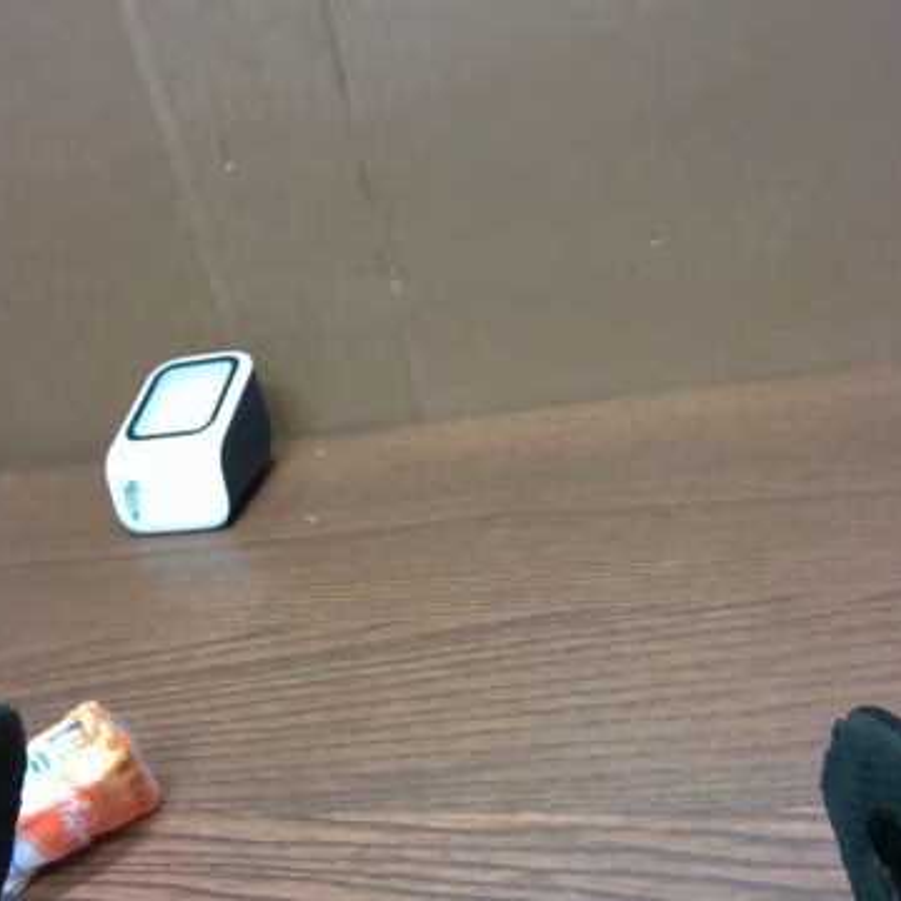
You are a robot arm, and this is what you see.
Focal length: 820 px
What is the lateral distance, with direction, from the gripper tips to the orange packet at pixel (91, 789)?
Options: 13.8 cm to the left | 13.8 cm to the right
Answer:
13.8 cm to the left
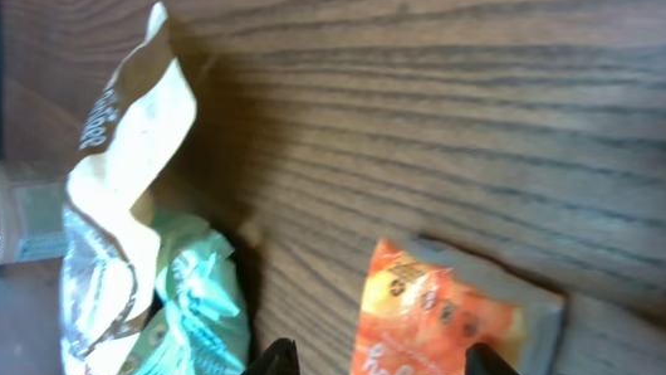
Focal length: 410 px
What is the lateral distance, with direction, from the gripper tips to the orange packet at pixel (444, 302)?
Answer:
1.4 cm to the right
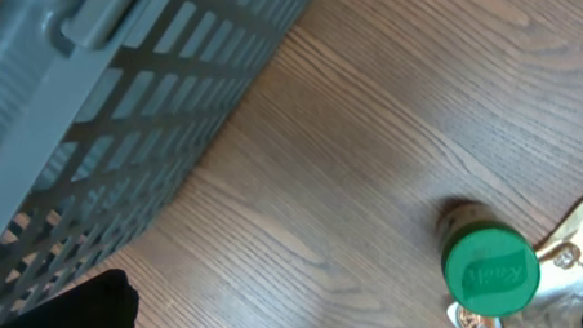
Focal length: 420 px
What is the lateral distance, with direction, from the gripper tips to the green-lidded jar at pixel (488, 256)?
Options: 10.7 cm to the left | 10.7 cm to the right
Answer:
10.7 cm to the right
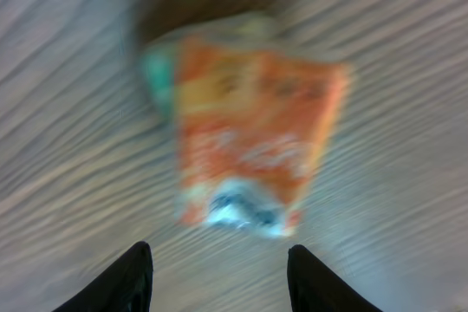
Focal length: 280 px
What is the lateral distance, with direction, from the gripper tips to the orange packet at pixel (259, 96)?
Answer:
1.0 cm to the right
